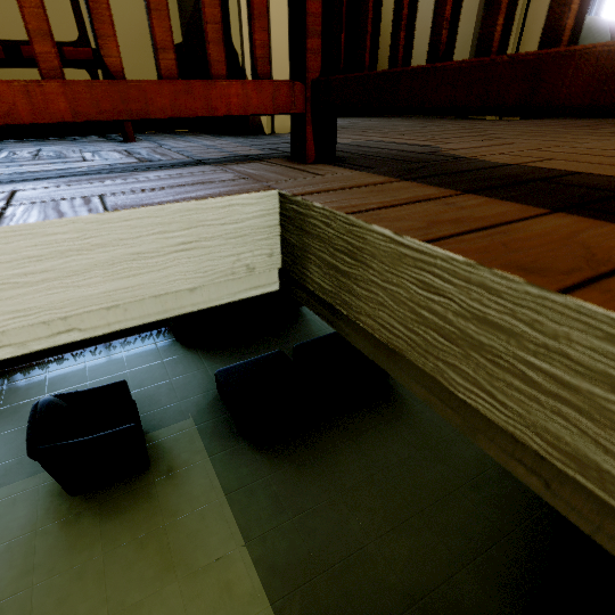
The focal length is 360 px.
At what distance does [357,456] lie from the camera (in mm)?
3733

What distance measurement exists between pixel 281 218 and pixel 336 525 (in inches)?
125

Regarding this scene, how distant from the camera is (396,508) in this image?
324 cm

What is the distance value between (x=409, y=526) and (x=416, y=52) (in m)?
4.01

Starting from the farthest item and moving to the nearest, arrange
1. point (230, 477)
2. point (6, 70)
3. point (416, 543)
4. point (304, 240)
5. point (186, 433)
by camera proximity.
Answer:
1. point (186, 433)
2. point (230, 477)
3. point (416, 543)
4. point (6, 70)
5. point (304, 240)

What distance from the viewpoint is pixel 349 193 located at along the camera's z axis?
2.08 feet

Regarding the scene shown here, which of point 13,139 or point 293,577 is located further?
point 293,577

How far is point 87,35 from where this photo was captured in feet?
6.44

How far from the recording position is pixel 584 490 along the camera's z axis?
0.32m

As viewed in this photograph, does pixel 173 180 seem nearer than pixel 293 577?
Yes

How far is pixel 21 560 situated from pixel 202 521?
1.46 m

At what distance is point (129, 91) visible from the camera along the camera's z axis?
70cm

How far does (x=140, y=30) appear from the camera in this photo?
6.80 ft

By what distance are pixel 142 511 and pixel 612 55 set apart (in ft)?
12.8

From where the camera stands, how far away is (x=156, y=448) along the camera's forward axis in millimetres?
3780

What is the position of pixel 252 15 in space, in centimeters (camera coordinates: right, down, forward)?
(-12, -60, 78)

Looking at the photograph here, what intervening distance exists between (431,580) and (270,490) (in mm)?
1485

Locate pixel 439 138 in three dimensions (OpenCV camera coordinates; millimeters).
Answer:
(514, -662, 1502)

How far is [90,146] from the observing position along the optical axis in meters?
1.52

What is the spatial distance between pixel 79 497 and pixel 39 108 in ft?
12.4

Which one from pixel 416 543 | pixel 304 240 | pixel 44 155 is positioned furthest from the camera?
pixel 416 543

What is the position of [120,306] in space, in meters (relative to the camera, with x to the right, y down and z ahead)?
(-0.32, 0.00, 0.61)

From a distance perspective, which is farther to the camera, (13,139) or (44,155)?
(13,139)
